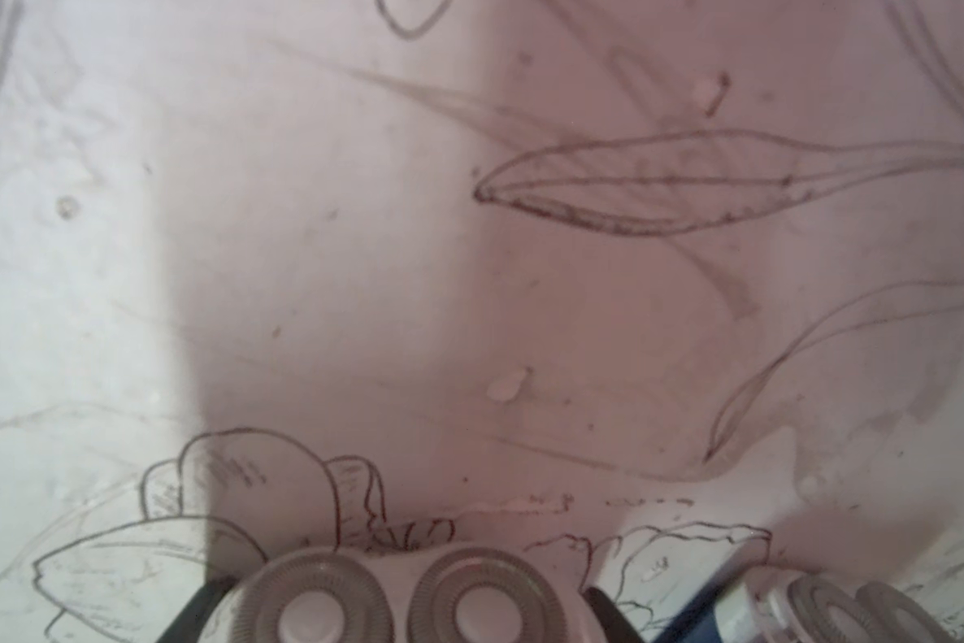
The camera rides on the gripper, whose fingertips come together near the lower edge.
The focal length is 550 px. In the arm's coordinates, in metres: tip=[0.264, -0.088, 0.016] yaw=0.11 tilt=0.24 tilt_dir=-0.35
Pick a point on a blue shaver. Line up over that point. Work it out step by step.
Blue shaver: at (393, 640)
Going straight down, the gripper lands at: (393, 567)
Offset right in the image ≈ -0.004 m
Offset up in the image ≈ 0.025 m, ignoring height (the point only appears below the landing spot because of the viewpoint)
Image right, in the arm's axes = (cos(yaw), sin(yaw)) = (cos(0.11), sin(0.11)) = (0.994, 0.110)
Image up, in the arm's axes = (-sin(yaw), cos(yaw)) = (-0.110, 0.994)
Move = offset right * image right + offset up * image up = -0.004 * (0.994, 0.110) + 0.025 * (-0.110, 0.994) = (-0.007, 0.024) m
Goal = tip + move = (0.264, -0.088) + (-0.007, 0.024) = (0.257, -0.064) m
Length of the move = sqrt((-0.007)^2 + 0.024^2) = 0.025 m
Lined up before the move (within 0.02 m)? 0.025 >= 0.02, so no
